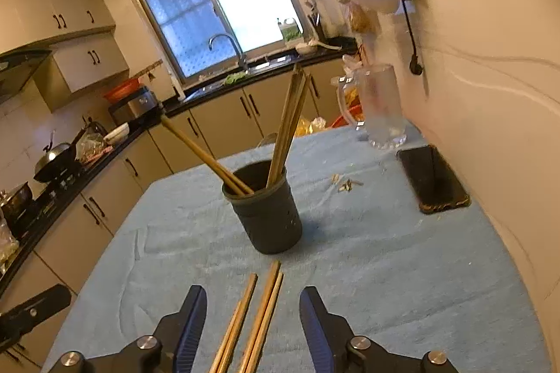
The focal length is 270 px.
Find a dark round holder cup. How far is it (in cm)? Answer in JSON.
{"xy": [269, 216], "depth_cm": 31.3}
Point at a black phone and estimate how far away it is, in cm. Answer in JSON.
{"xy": [437, 187], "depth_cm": 30.4}
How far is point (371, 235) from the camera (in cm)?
30.7
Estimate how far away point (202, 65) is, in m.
1.907
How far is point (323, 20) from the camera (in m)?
1.306
